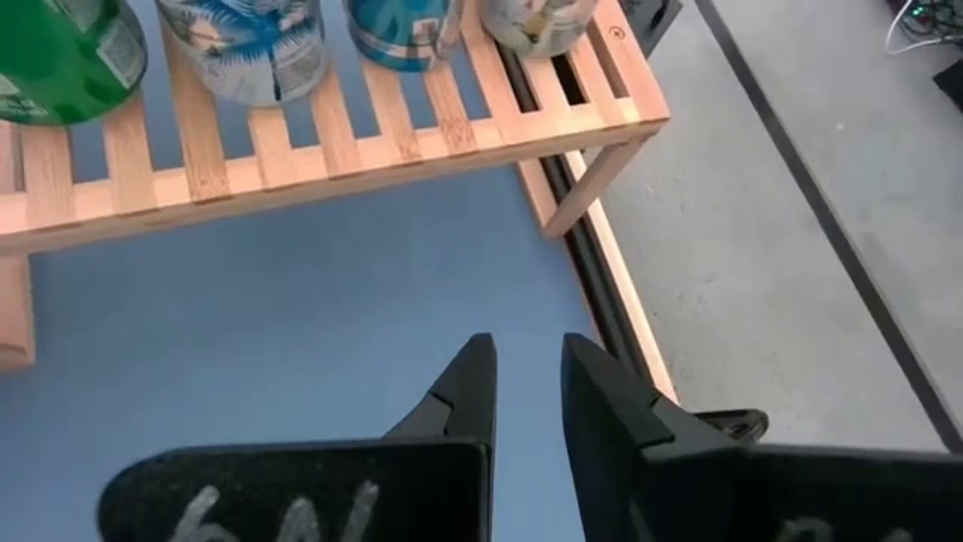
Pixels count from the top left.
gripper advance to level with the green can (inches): 3.2
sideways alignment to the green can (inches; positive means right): -5.9
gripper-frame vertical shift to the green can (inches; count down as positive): -2.8
